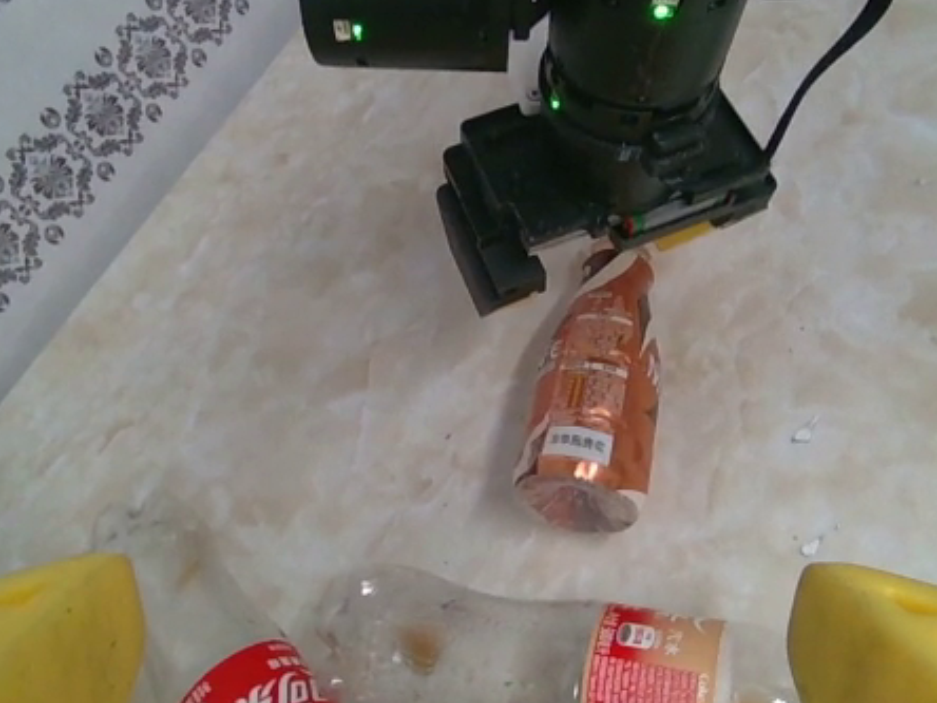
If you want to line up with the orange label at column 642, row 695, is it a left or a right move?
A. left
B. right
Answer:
B.
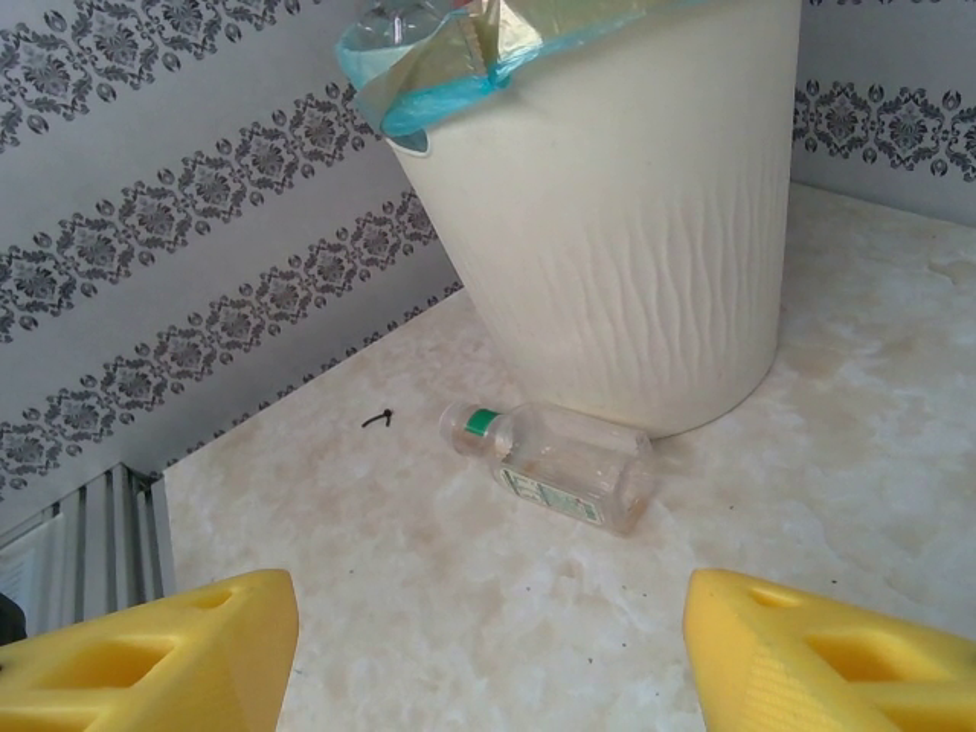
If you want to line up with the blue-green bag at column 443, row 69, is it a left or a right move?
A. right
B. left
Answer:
B.
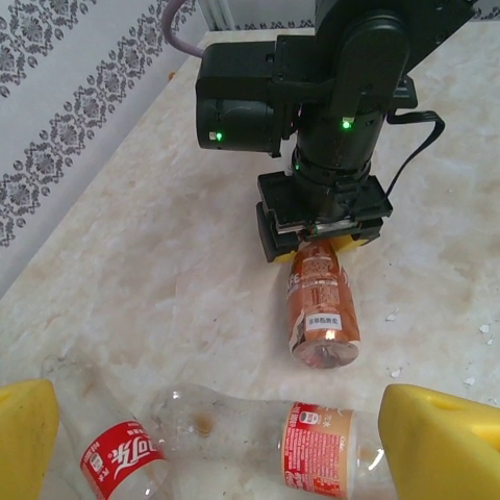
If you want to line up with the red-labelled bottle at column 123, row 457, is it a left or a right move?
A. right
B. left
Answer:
B.
